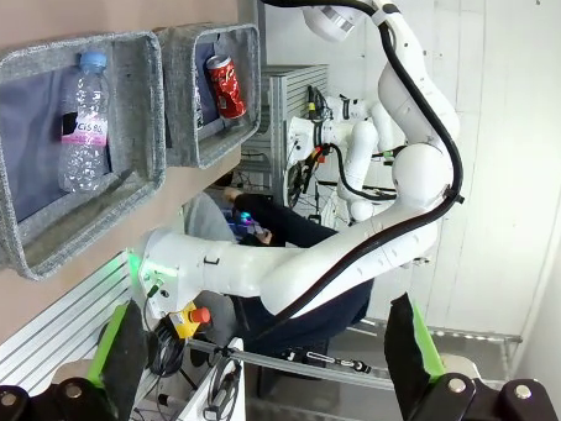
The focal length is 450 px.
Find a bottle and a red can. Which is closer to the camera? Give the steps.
Bottle: at (85, 104), depth ≈ 50.6 cm
Red can: at (231, 108), depth ≈ 89.0 cm
Compare the depths: 50.6 < 89.0
Closer: bottle
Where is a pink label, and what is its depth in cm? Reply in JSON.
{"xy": [92, 129], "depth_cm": 50.3}
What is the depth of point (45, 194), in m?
0.501
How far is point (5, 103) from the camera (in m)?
0.424
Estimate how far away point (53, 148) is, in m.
0.506
